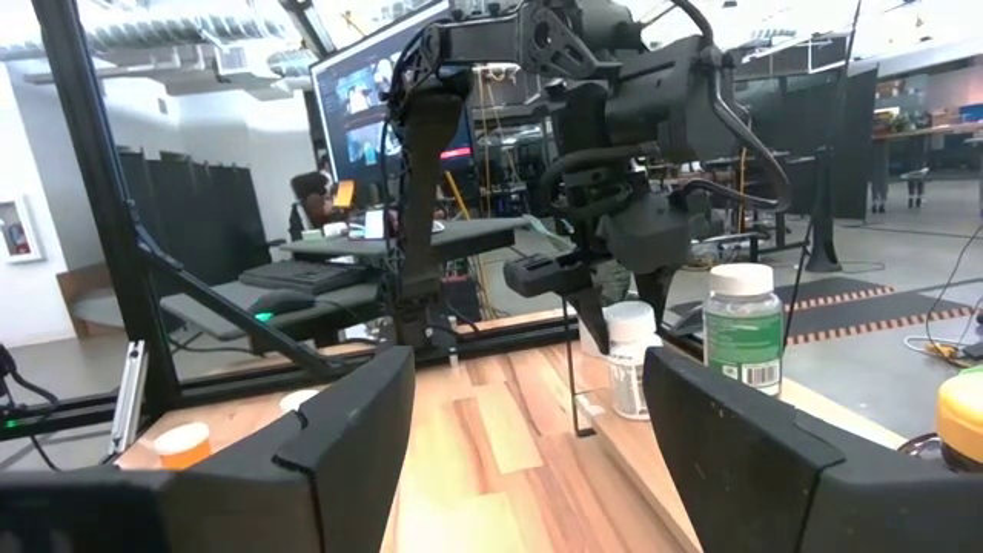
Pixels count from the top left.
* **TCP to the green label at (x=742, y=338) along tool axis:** 0.28m
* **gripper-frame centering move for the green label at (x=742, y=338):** Right: 0.20m, down: 0.14m
